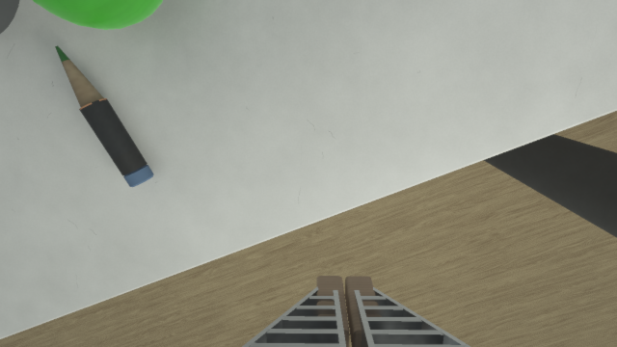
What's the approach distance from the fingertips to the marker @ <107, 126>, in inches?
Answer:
Approx. 3.3 inches.
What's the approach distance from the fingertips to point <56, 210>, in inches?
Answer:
Approx. 4.0 inches.
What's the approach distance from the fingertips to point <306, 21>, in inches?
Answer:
Approx. 3.8 inches.
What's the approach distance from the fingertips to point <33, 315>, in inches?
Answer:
Approx. 4.1 inches.
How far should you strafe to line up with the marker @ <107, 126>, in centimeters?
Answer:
Left: 12.7 centimeters.
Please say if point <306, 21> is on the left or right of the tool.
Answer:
Left.
